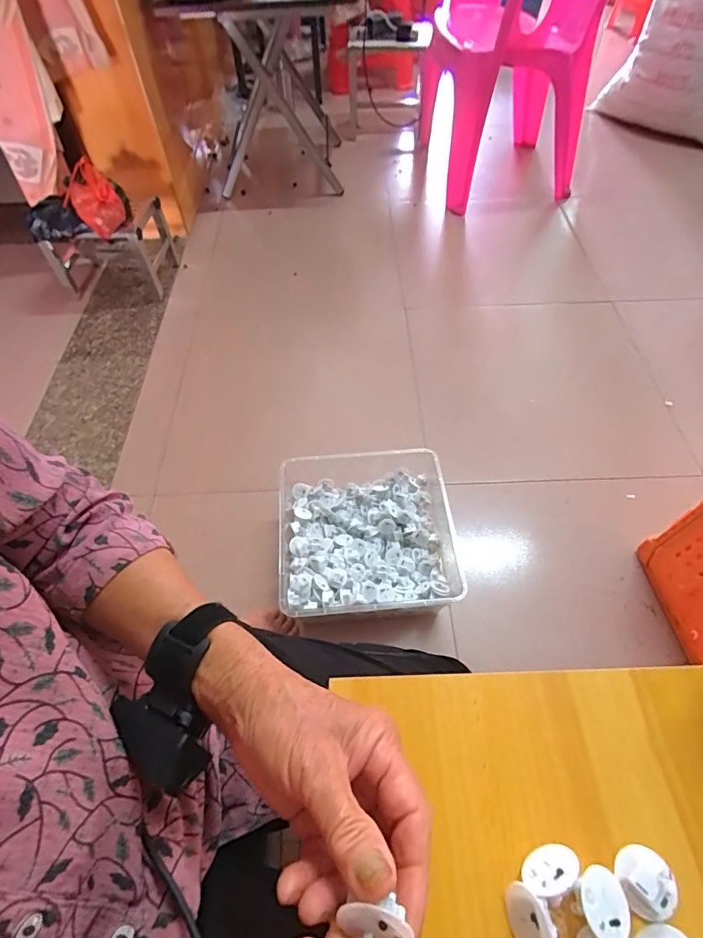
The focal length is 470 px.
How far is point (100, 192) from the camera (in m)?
1.18
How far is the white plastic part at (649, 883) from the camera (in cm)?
27.0
